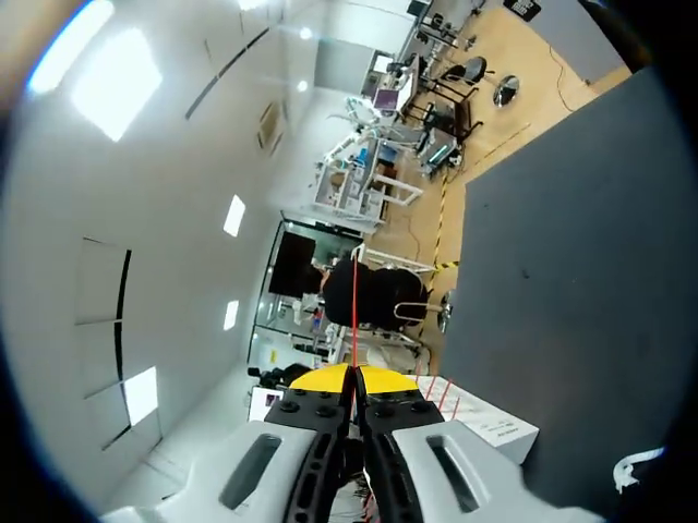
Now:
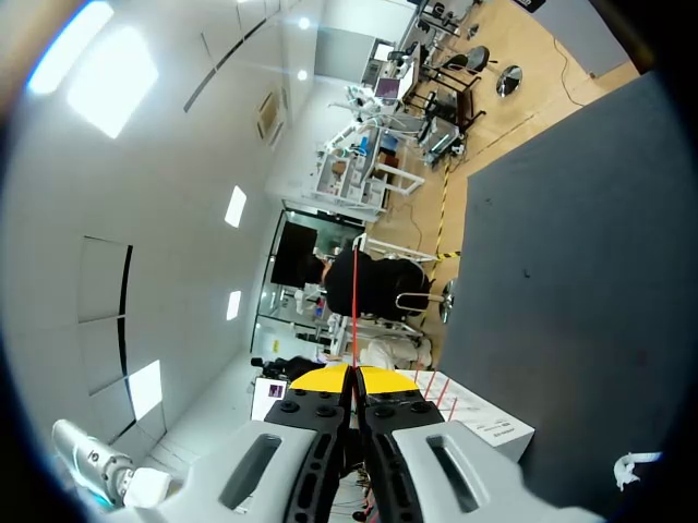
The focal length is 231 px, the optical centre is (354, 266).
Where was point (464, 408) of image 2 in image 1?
[465, 409]
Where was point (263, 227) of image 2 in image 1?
[261, 237]
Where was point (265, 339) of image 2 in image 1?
[262, 349]
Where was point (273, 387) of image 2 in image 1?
[270, 397]
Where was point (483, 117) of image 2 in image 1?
[480, 127]
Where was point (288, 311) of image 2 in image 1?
[286, 321]
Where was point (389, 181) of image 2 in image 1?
[388, 192]
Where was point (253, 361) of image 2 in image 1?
[250, 371]
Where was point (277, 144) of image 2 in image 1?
[277, 155]
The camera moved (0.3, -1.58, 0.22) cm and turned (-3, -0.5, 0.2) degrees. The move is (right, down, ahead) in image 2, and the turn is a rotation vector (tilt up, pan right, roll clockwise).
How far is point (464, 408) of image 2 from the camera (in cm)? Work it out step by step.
Match in image 1: (465, 409)
Lens distortion: too large to triangulate
Depth by eye ~ 26.2 cm
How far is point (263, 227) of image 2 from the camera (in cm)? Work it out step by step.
Match in image 1: (261, 237)
Lens distortion: small
With the camera's turn undone = (261, 237) rotated by (3, 0.5, -0.2) degrees = (262, 225)
Shift in y = 225 - 227 = -2 px, too small to triangulate
Depth by eye ~ 508.5 cm
